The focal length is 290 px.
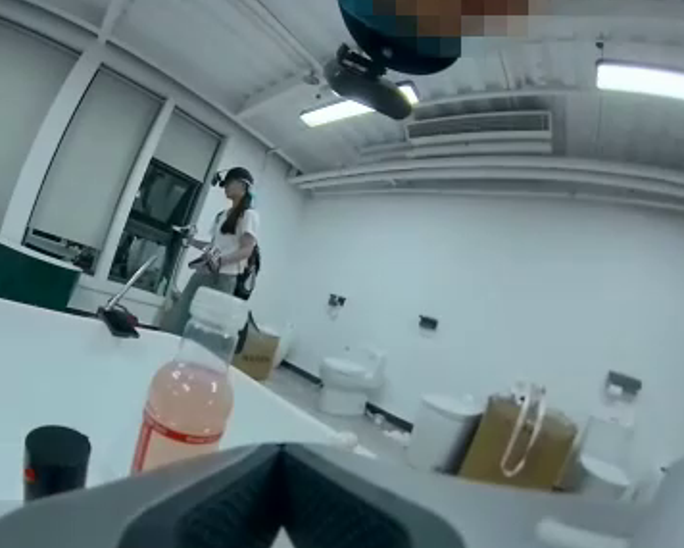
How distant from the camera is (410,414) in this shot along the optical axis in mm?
2550

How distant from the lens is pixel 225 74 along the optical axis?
248.0cm

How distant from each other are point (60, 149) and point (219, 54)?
5.797ft

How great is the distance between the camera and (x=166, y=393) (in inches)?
6.12

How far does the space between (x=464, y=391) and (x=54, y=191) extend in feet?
13.636

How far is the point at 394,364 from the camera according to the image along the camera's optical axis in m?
2.795

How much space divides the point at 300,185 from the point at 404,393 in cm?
284.5

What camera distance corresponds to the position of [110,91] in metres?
2.063

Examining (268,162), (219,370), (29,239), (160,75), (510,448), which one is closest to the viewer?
(219,370)

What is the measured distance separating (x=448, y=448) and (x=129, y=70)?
4189mm

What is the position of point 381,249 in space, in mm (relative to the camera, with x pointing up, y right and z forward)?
(277, 438, 3275)

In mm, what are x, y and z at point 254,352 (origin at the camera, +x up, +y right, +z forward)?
(-687, -741, 2359)

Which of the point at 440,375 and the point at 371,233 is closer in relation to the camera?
the point at 440,375

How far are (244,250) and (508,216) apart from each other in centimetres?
240.1

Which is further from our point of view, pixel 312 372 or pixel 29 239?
pixel 312 372

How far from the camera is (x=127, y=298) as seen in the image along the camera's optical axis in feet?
7.815

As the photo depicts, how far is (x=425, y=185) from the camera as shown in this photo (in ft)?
10.354

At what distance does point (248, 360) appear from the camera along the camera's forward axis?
7.565ft

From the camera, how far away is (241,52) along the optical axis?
2.199m

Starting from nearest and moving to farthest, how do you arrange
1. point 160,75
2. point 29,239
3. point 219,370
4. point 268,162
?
point 219,370, point 29,239, point 160,75, point 268,162

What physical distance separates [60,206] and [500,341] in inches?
164.02

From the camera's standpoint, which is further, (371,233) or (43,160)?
(371,233)

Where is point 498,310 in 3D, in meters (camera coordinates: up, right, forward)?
(-0.297, 1.376, 2.485)
